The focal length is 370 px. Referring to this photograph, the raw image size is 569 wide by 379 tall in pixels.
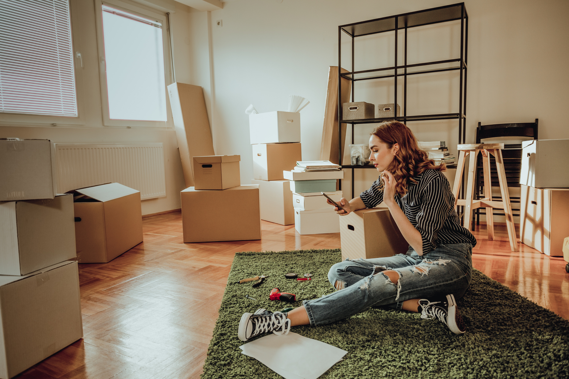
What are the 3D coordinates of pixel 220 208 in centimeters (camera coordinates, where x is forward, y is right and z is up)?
(278, -49, -15)

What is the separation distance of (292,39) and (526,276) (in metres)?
3.15

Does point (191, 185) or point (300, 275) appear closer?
point (300, 275)

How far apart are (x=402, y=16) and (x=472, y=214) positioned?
68.1 inches

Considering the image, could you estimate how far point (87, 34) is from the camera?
3.49 meters

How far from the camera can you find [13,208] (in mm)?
1191

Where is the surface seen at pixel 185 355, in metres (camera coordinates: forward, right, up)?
(1.26, -0.34, -0.57)

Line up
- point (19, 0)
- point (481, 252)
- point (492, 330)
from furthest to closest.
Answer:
1. point (19, 0)
2. point (481, 252)
3. point (492, 330)

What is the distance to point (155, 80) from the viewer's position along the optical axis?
4.20 meters

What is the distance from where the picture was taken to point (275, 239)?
2.86 m

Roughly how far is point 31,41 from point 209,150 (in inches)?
77.6

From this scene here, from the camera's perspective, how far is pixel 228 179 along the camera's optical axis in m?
2.82

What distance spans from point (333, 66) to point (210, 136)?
178cm

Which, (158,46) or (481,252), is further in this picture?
(158,46)

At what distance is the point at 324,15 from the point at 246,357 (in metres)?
3.49

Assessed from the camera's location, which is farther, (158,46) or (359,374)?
(158,46)

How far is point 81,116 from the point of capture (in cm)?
344

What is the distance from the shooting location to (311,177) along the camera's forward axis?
3.02 meters

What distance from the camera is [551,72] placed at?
9.45ft

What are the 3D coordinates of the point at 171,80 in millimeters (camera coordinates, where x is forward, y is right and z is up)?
(4352, -1339, 1290)

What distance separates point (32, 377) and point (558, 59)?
3739 millimetres

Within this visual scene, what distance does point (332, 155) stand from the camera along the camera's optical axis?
361 centimetres

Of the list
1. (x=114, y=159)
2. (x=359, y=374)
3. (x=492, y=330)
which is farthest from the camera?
(x=114, y=159)
